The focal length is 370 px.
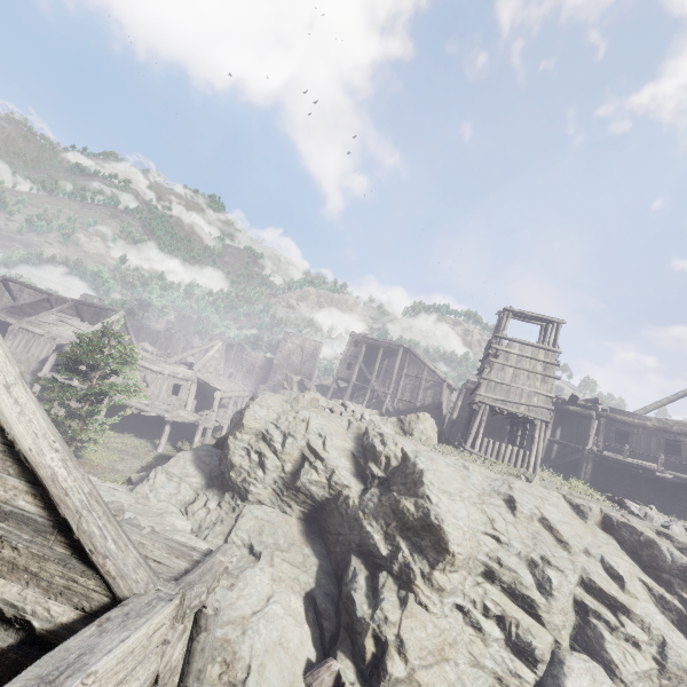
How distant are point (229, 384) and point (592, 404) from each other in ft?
91.8

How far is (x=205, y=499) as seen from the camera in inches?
554

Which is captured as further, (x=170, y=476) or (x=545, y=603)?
(x=170, y=476)

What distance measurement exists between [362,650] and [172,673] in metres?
6.60

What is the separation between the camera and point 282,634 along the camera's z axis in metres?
9.29

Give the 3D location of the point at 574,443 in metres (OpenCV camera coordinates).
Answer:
(15.39, 6.79, 24.58)

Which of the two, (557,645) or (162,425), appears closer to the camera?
(557,645)

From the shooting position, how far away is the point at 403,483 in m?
11.9

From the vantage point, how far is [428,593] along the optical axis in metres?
9.51

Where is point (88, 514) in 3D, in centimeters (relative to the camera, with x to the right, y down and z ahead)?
(-291, 197, 413)

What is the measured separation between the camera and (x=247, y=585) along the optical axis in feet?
33.4

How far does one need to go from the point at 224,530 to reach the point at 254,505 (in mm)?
1294

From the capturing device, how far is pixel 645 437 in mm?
22522

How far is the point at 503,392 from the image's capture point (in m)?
19.5

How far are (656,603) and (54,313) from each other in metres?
40.0

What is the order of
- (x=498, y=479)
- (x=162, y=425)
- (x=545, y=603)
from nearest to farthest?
(x=545, y=603)
(x=498, y=479)
(x=162, y=425)

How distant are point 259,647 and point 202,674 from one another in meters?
3.10

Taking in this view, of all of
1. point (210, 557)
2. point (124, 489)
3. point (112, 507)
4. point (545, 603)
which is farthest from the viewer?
point (124, 489)

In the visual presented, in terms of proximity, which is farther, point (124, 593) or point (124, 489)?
point (124, 489)

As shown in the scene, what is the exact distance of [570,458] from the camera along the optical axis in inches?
887

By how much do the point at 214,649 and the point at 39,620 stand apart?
576 centimetres

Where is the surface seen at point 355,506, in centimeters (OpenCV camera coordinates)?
(39, 543, 1203)

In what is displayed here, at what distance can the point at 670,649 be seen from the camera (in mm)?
9910
